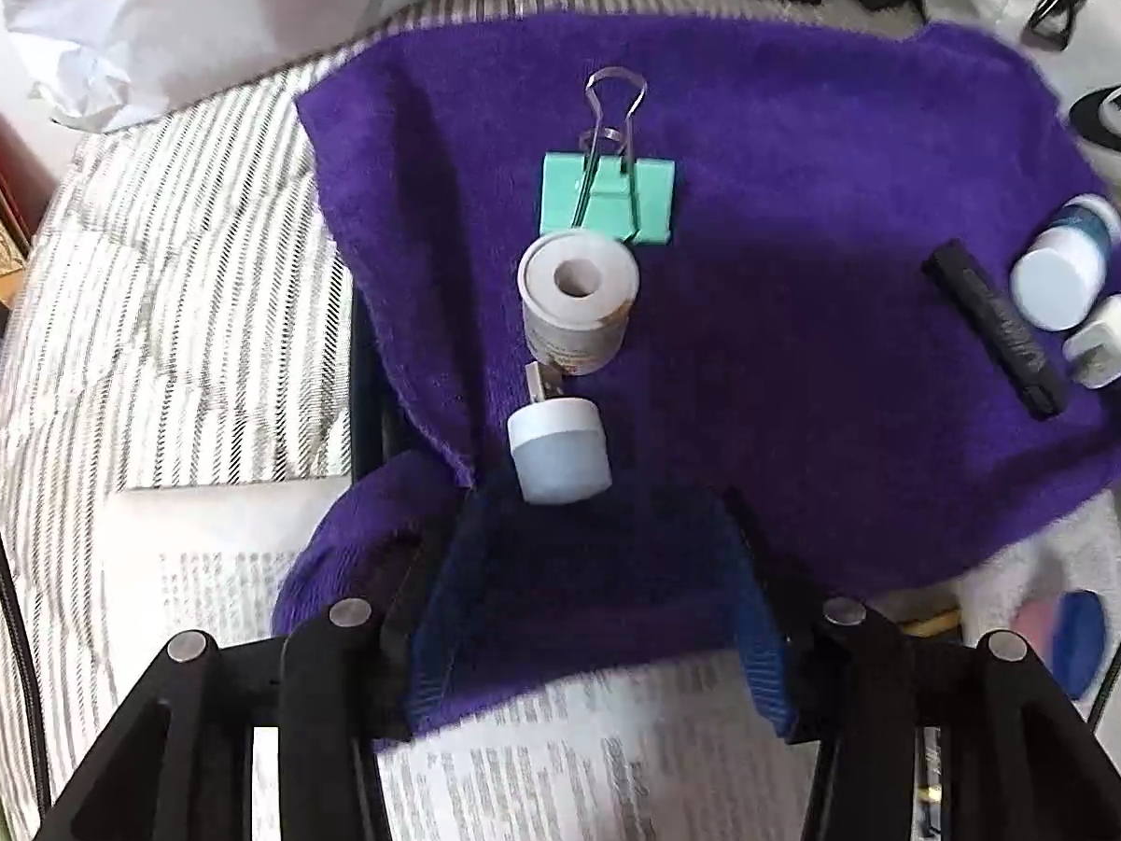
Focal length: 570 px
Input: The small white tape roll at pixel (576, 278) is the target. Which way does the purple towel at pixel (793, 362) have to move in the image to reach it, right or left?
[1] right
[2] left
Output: 2
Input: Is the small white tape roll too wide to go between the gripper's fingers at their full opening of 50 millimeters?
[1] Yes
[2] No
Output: 2
